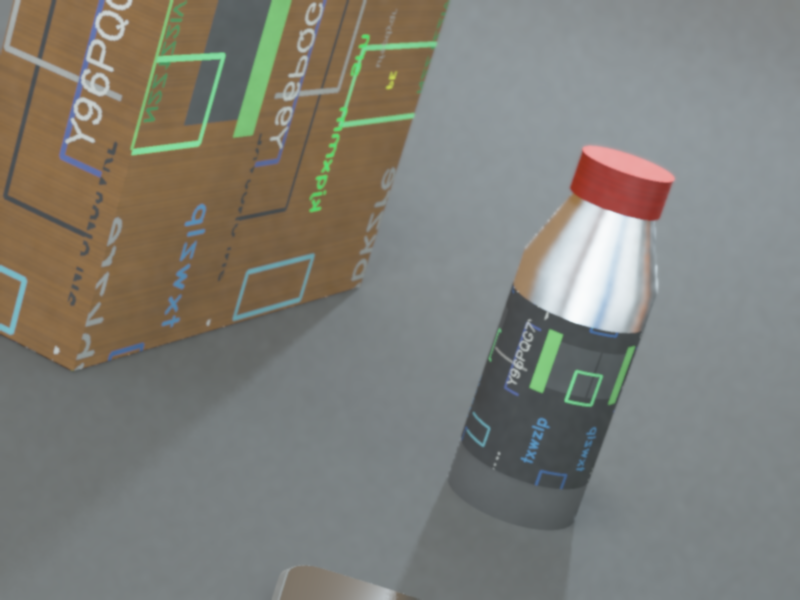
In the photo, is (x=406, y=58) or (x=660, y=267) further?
(x=660, y=267)

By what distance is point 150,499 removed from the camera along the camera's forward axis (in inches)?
21.48

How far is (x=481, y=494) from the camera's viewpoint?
1.998ft

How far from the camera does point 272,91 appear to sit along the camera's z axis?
0.66 m

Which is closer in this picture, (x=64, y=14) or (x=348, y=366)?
(x=64, y=14)

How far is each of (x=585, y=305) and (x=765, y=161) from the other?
80.9cm

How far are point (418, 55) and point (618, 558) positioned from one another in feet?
0.78

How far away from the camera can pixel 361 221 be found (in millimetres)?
767

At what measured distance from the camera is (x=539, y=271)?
591 millimetres

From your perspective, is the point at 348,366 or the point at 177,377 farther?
the point at 348,366

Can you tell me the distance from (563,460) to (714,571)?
0.07m

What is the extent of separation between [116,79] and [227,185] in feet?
0.25

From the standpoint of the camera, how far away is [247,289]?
0.70 metres

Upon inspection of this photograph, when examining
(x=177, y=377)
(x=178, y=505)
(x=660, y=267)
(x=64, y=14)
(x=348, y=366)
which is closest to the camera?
(x=178, y=505)

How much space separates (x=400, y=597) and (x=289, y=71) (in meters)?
0.22

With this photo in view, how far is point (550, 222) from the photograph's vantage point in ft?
1.96

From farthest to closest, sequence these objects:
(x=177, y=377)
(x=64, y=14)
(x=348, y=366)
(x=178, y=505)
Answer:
(x=348, y=366) → (x=177, y=377) → (x=64, y=14) → (x=178, y=505)

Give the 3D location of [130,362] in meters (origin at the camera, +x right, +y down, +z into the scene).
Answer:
(-0.090, 0.021, 0.639)

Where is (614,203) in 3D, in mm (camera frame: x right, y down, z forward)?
(66, -30, 583)

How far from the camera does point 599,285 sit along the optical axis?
0.58 metres

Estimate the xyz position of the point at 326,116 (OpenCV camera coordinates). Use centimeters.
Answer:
(-2.7, -6.7, 70.1)

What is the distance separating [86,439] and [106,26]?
5.04 inches

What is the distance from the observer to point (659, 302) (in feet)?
3.00
